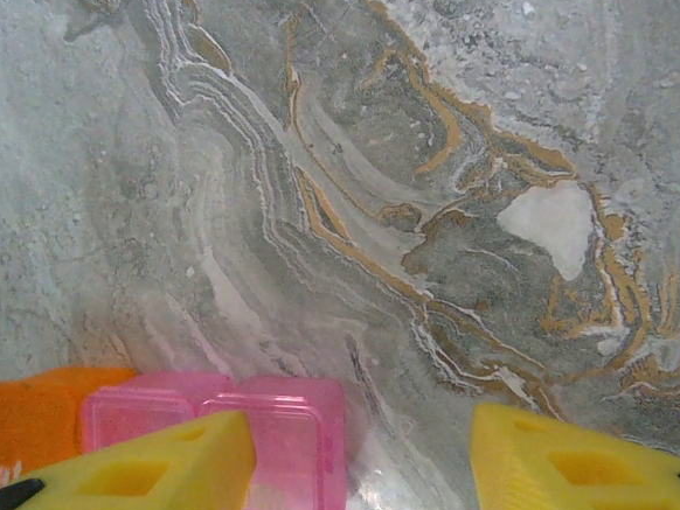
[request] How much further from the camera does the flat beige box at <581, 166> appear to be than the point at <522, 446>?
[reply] no flat beige box in this image
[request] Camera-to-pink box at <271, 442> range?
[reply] roughly 3.9 inches
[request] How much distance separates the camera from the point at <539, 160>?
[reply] roughly 3.9 inches
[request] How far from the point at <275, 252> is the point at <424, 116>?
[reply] roughly 1.9 inches
